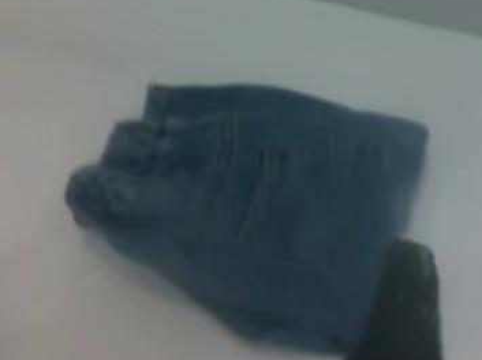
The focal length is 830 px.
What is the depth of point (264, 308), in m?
0.599
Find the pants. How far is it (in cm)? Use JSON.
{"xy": [266, 203], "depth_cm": 65.1}
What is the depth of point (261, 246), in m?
0.623
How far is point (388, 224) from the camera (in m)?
0.657
